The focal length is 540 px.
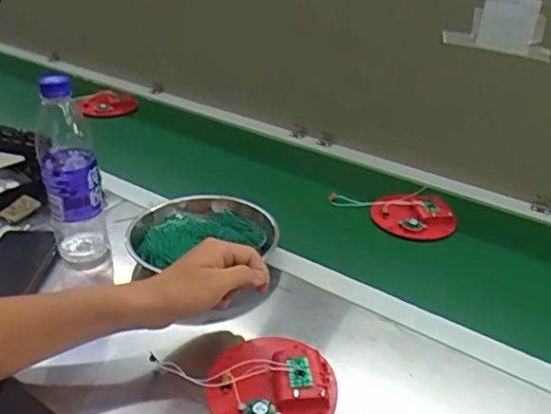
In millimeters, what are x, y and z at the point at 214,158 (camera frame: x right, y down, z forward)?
(-124, -99, 1094)

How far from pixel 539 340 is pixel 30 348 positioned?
0.667 metres

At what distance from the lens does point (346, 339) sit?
589mm

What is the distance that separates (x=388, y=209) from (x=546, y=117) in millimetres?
473

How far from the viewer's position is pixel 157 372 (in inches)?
21.13

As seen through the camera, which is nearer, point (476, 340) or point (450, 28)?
point (476, 340)

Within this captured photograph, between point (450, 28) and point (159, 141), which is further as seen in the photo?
point (159, 141)

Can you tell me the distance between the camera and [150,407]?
502 millimetres

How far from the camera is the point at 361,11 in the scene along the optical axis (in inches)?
39.98

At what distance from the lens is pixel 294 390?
1.628 ft

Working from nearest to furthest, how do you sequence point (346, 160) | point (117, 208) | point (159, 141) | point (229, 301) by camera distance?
point (229, 301), point (117, 208), point (346, 160), point (159, 141)

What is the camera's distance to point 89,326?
0.505 m

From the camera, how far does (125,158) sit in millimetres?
1155

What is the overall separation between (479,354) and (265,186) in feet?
1.793

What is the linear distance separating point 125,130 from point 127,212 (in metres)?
0.386

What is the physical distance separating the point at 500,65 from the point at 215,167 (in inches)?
21.69

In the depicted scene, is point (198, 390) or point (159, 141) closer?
point (198, 390)

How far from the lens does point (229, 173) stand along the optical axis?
107.4 cm

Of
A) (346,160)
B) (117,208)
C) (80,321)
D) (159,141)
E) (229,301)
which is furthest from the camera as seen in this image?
(159,141)

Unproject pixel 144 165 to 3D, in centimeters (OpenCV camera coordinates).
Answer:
(-27.6, -8.7, 114.2)

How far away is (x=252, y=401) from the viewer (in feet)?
1.609

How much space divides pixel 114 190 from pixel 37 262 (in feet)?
0.578

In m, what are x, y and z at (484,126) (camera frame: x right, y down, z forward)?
(0.439, -0.168, 1.134)
